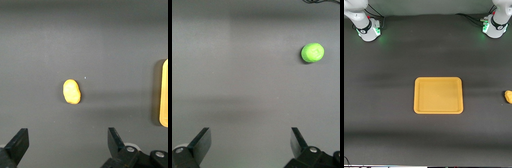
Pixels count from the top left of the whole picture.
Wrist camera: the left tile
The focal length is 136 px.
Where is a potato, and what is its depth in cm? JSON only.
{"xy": [72, 91], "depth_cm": 48.2}
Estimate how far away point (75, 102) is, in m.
0.494
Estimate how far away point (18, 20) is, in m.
0.498
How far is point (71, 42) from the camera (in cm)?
50.3
